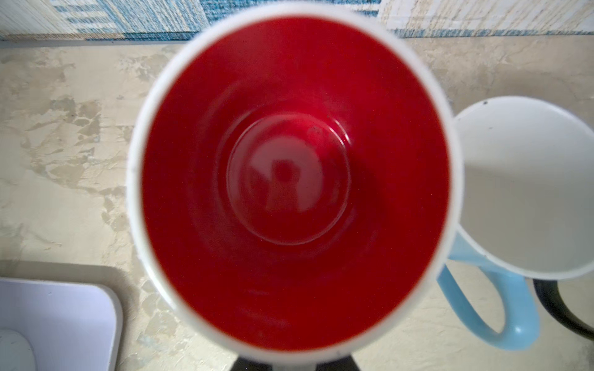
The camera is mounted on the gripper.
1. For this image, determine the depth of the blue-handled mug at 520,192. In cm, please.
13.2 cm
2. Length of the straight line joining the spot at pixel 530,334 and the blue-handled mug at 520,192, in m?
0.078 m
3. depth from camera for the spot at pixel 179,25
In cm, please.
27.5 cm
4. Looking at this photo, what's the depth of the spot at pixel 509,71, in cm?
22.4 cm
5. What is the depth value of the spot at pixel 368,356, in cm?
17.6 cm
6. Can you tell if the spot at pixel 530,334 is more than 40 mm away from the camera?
yes
